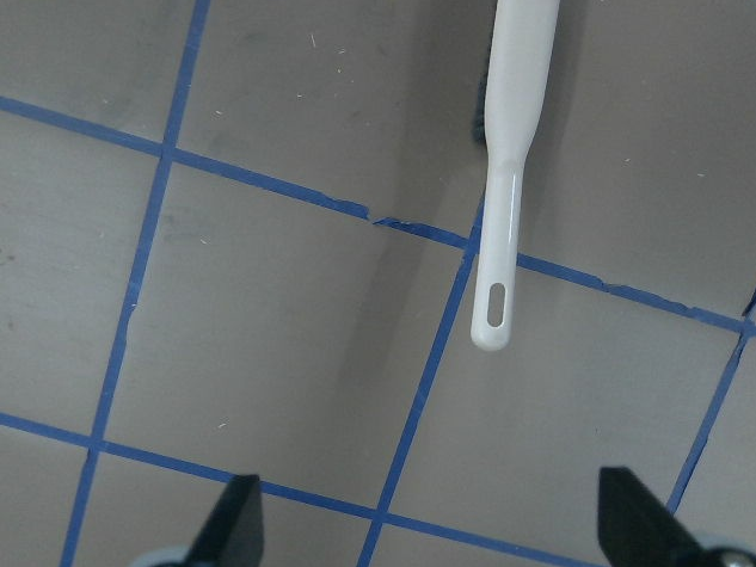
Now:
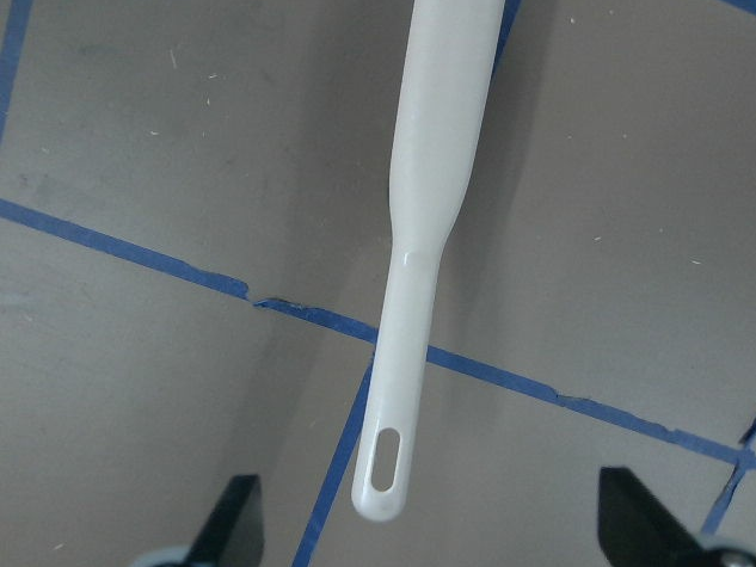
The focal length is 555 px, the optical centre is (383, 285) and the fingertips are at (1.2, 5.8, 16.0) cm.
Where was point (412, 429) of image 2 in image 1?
[511, 287]
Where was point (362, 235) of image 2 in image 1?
[453, 166]
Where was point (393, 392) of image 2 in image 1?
[498, 259]
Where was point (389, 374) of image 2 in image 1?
[495, 247]
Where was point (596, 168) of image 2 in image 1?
[624, 107]
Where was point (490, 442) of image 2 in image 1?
[553, 322]
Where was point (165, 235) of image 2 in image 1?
[307, 173]
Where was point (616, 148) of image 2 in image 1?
[639, 91]
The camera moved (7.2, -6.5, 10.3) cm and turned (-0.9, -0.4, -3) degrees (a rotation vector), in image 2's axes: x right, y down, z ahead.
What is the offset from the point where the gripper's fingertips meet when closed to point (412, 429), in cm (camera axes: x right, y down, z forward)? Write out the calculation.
Same point in image 1: (511, 287)
Lens distortion: small
Without the rotation = (511, 287) rotated by (0.9, 0.4, 3) degrees = (515, 285)
Parallax in y = 285 − 429 = -144 px
Pixels from centre = 285 − 285 = 0 px
Depth = (focal length × move down − pixels from centre × move ahead) / parallax = (555 × (-6.5) − 0 × 10.3) / (-144) = (-3607.5 − 0) / (-144) = -3607.5 / (-144) = 25.1 cm
Right of the camera = (x − centre x) × depth / focal length = (412 − 383) × 25.1 / 555 = 1.3 cm
Down from the camera = (y − centre y) × depth / focal length = (429 − 285) × 25.1 / 555 = 6.5 cm
Offset = (right, down, depth) − fingertips = (1.3, 6.5, 25.1) − (1.2, 5.8, 16.0) = (0.1, 0.7, 9.1) cm
If I closed now, would that point be between the fingertips? no
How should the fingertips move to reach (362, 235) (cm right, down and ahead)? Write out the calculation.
Same point in image 1: (453, 166)
Lens distortion: small
Without the rotation = (453, 166) rotated by (0.9, 0.4, 3) degrees = (464, 161)
Parallax in x = 464 − 362 = 102 px
Pixels from centre = 464 − 383 = 81 px
Depth = (focal length × move right − pixels from centre × move ahead) / parallax = (555 × 7.2 − 81 × 10.3) / 102 = (3996 − 834.3) / 102 = 3161.7 / 102 = 31.0 cm
Right of the camera = (x − centre x) × depth / focal length = (362 − 383) × 31.0 / 555 = -1.2 cm
Down from the camera = (y − centre y) × depth / focal length = (235 − 285) × 31.0 / 555 = -2.8 cm
Offset = (right, down, depth) − fingertips = (-1.2, -2.8, 31.0) − (1.2, 5.8, 16.0) = (-2.4, -8.6, 15.0) cm
If I closed now, would that point be between the fingertips? no
